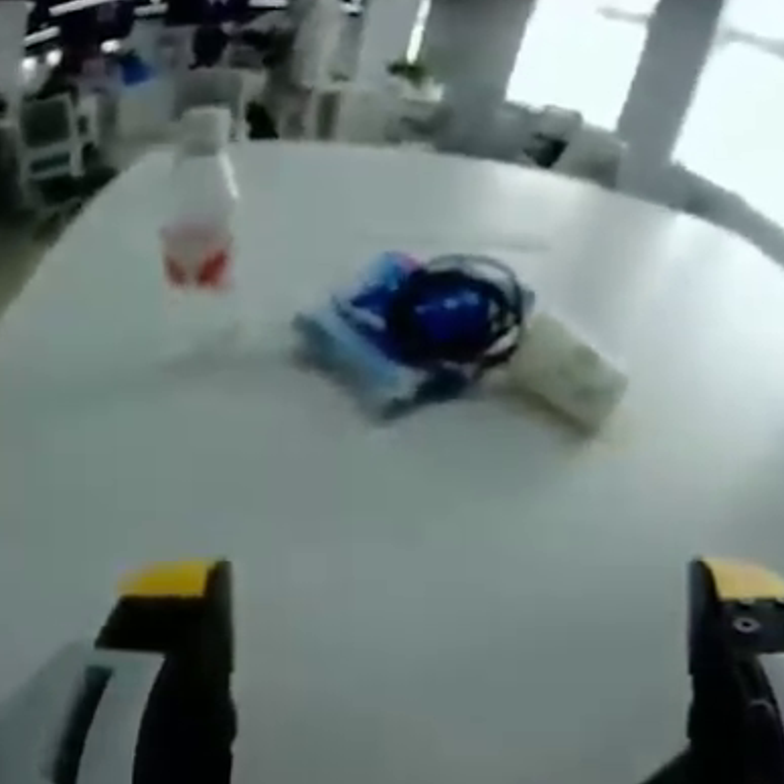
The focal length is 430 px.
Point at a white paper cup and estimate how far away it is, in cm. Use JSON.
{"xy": [570, 369], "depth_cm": 29.7}
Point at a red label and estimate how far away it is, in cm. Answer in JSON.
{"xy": [197, 268], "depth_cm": 22.7}
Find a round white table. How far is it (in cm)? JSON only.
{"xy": [398, 521], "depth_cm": 22.6}
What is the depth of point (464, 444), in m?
0.282
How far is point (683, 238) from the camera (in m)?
1.065
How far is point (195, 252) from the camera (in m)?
0.220
